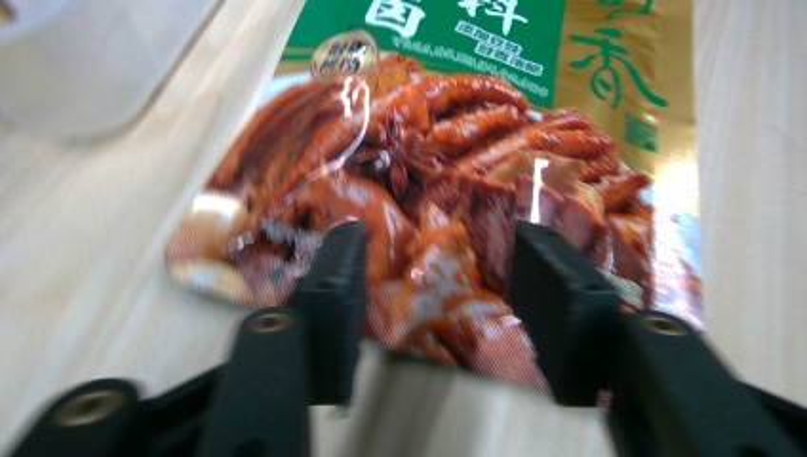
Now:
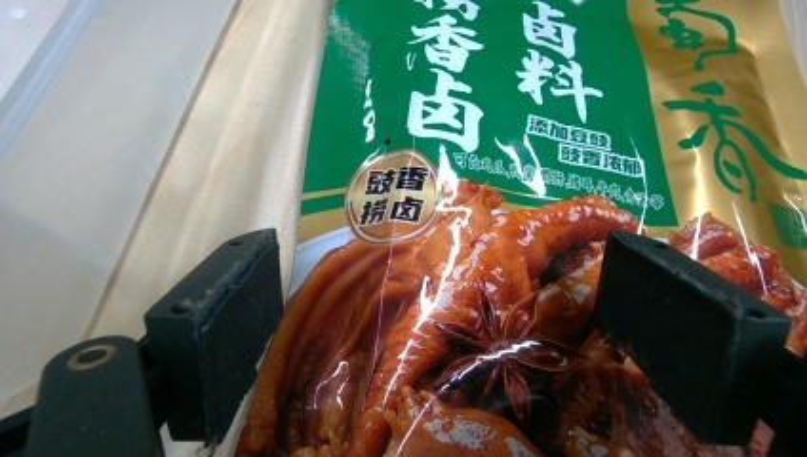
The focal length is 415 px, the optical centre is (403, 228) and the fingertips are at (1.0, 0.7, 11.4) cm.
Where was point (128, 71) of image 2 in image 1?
out of view
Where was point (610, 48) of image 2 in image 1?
out of view
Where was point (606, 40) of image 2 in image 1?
out of view
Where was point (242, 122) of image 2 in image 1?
[264, 9]
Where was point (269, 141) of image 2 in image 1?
[279, 24]
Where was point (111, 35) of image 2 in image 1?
out of view
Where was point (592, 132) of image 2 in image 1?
[509, 42]
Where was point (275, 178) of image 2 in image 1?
[276, 46]
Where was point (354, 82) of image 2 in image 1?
out of view
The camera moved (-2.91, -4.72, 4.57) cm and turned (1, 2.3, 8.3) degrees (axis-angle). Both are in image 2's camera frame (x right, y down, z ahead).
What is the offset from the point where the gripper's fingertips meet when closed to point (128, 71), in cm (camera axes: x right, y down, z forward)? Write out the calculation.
In image 1: out of view, so can't triangulate
Estimated depth: about 12.7 cm
Right of the camera = (x - centre x) * depth / focal length = (128 - 403) * 12.7 / 415 = -8.4 cm
Down from the camera = (y - centre y) * depth / focal length = (71 - 228) * 12.7 / 415 = -4.8 cm
Offset = (right, down, depth) - fingertips = (-8.4, -4.8, 12.7) - (1.0, 0.7, 11.4) = (-9.4, -5.5, 1.3) cm
Would the fingertips close on that exact spot? no
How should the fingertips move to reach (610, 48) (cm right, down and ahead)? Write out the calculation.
In image 1: out of view, so can't triangulate
Estimated depth: about 13.8 cm
Right of the camera = (x - centre x) * depth / focal length = (610 - 403) * 13.8 / 415 = 6.9 cm
Down from the camera = (y - centre y) * depth / focal length = (48 - 228) * 13.8 / 415 = -6.0 cm
Offset = (right, down, depth) - fingertips = (6.9, -6.0, 13.8) - (1.0, 0.7, 11.4) = (5.9, -6.7, 2.4) cm
Would the fingertips close on that exact spot? no
